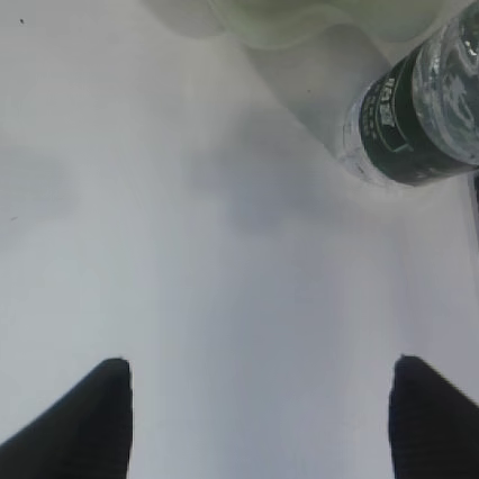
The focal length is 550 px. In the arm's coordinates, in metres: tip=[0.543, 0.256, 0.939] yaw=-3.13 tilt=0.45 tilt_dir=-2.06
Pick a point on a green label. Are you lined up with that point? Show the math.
Green label: pixel (398, 145)
Spot straight below the gripper: (185, 320)
Offset right in the picture ≈ 0.082 m
Offset up in the picture ≈ 0.079 m
Picture right, in the arm's axes = (cos(yaw), sin(yaw)) = (cos(-3.13), sin(-3.13)) = (-1.000, -0.012)
Picture up, in the arm's axes = (-sin(yaw), cos(yaw)) = (0.012, -1.000)
Move = offset right × picture right + offset up × picture up = 0.082 × (-1.000, -0.012) + 0.079 × (0.012, -1.000) = (-0.081, -0.080) m
Goal = tip + move = (0.543, 0.256) + (-0.081, -0.080) = (0.462, 0.176) m
Distance to move = √((-0.081)² + (-0.080)²) = 0.114 m
Lined up (within 0.02 m)? 0.114 ≥ 0.02, so no
